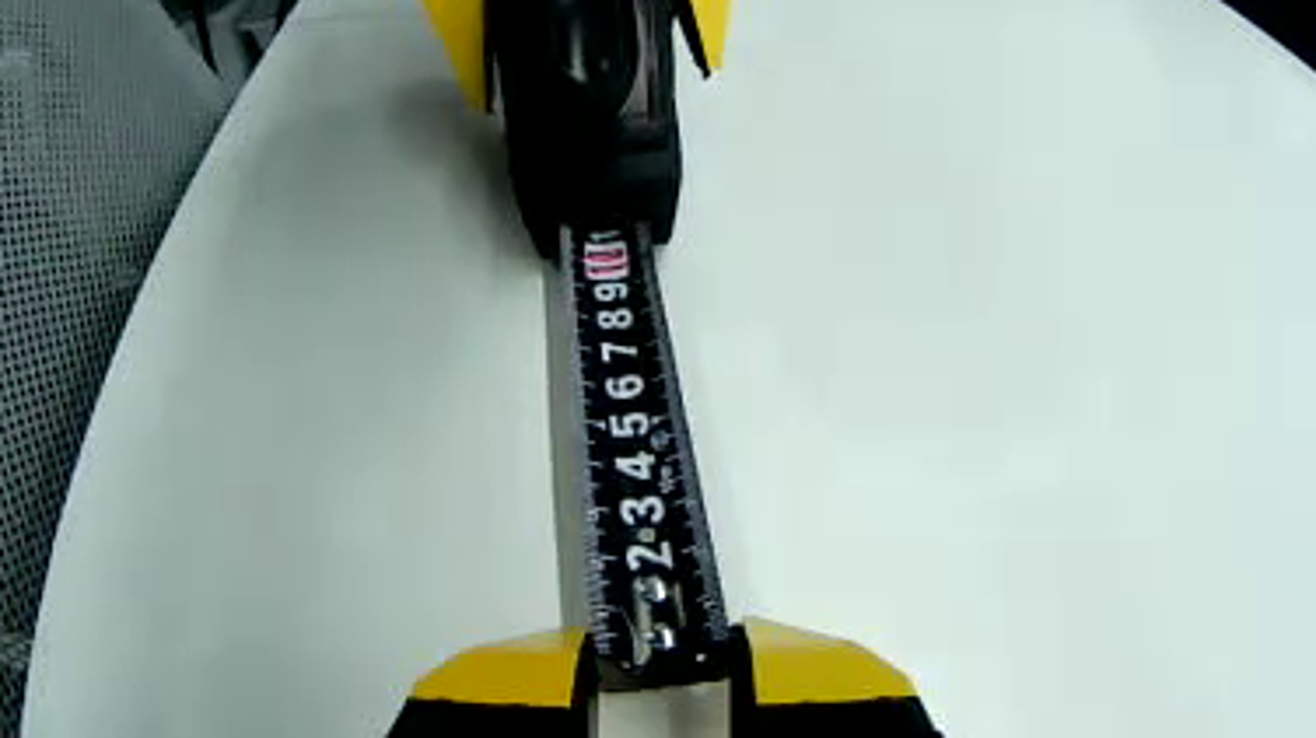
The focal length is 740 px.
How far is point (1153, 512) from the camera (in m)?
0.140
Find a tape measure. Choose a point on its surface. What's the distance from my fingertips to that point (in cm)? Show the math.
Where the fingertips would meet: at (663, 621), depth ≈ 12.5 cm
Tape measure: at (649, 543), depth ≈ 12.7 cm
Ahead = object depth - fingertip depth = 12.7 - 12.5 = 0.2 cm
Right of the fingertips ≈ -0.3 cm
Down from the fingertips ≈ -1.5 cm
Distance = √(ahead² + right² + down²) = √(0.2² + (-0.3)² + (-1.5)²) = 1.5 cm
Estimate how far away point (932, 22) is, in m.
0.314
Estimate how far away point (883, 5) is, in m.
0.327
